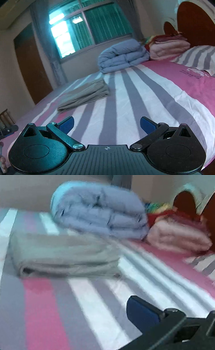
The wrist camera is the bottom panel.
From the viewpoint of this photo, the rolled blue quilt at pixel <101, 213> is 43.0 inches away.
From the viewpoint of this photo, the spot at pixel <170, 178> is 76.1 inches away.
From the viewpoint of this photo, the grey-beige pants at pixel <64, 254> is 19.5 inches away.
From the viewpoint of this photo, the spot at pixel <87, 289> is 18.0 inches away.
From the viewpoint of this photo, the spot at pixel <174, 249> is 48.9 inches away.
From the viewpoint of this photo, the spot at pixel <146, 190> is 86.8 inches away.
